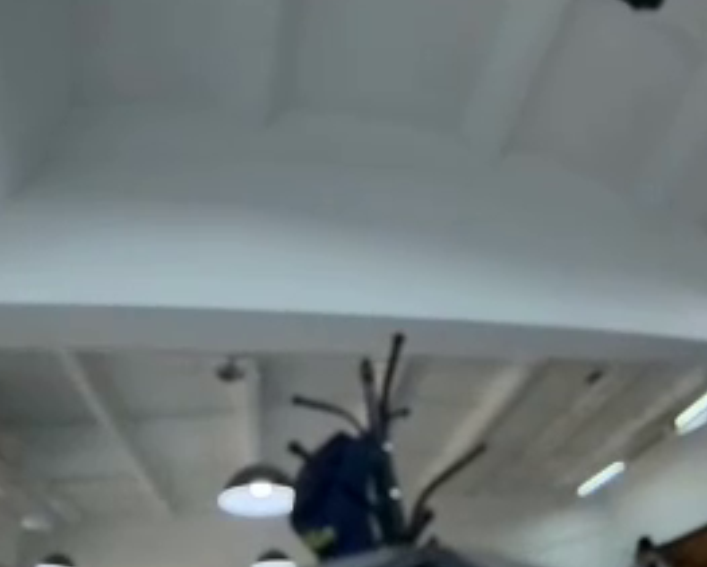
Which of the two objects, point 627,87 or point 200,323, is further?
point 627,87

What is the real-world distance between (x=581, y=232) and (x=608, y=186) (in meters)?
1.056

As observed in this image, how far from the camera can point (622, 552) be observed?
4.836 m

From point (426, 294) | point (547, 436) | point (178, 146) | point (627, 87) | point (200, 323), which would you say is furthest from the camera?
point (547, 436)

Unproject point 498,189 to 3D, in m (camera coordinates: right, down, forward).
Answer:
(0.879, -0.602, 2.401)

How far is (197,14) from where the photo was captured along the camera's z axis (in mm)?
1923

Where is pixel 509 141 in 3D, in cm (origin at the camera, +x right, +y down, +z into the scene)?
(105.7, -102.6, 267.3)

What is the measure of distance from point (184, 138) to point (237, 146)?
287mm

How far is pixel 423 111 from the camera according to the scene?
2513 mm

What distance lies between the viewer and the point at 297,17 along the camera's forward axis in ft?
6.890

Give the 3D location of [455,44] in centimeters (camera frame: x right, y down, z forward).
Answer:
(56.0, -144.0, 223.6)

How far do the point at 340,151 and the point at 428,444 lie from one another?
4.286 m

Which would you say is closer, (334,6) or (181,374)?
(334,6)

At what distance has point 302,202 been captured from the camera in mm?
1864

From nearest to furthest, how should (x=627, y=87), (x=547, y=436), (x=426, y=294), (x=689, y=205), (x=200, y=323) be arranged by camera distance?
(x=200, y=323) < (x=426, y=294) < (x=627, y=87) < (x=689, y=205) < (x=547, y=436)

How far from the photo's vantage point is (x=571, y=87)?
7.885 ft

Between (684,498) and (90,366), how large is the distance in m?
7.662

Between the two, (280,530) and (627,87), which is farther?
(280,530)

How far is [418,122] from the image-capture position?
256.2cm

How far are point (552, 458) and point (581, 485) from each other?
1.339 metres

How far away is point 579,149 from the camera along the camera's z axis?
8.869 ft

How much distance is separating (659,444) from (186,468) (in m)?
7.073

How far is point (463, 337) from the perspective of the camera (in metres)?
1.465
